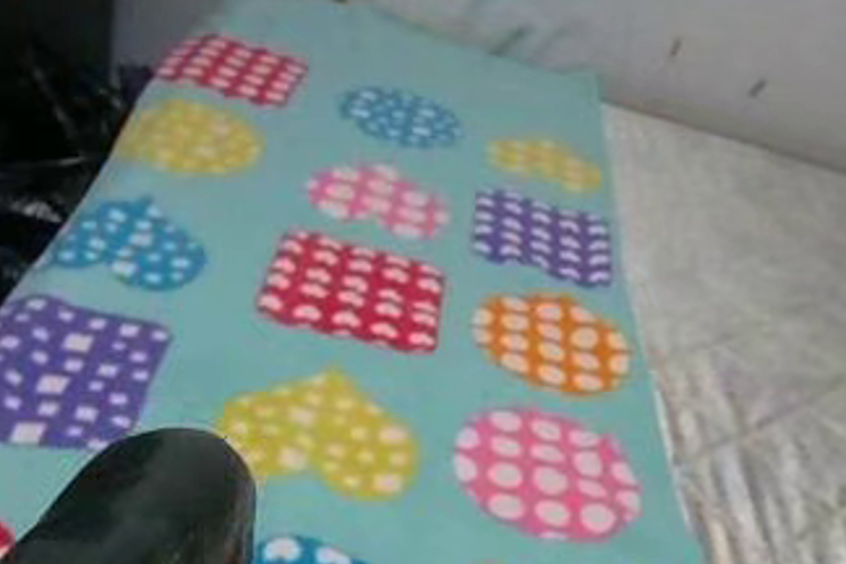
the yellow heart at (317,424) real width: 4.8 inches.
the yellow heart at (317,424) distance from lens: 26.0 inches.
